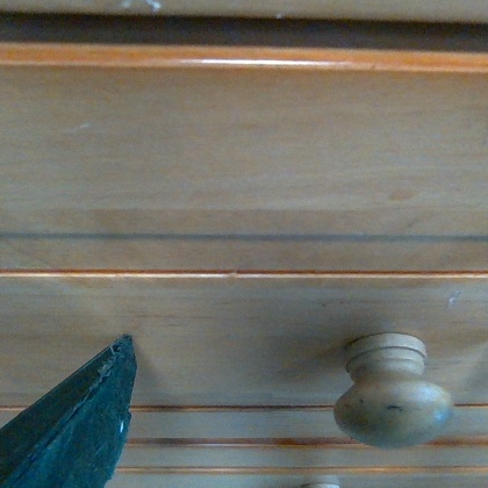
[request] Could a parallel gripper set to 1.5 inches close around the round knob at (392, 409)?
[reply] yep
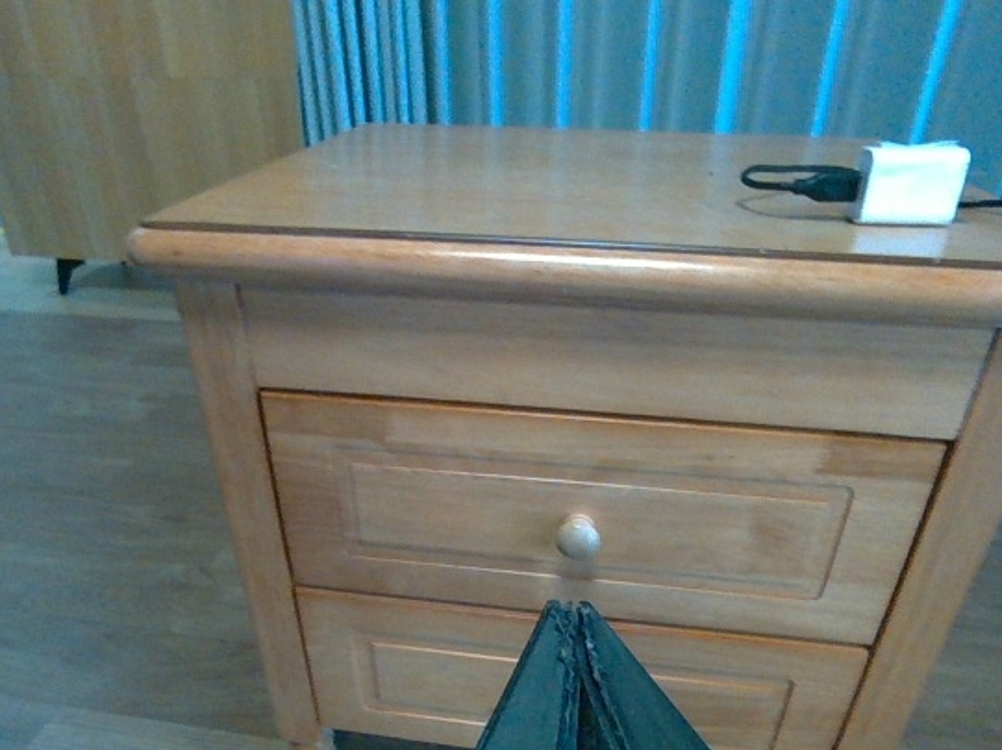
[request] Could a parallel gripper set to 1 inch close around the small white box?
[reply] nope
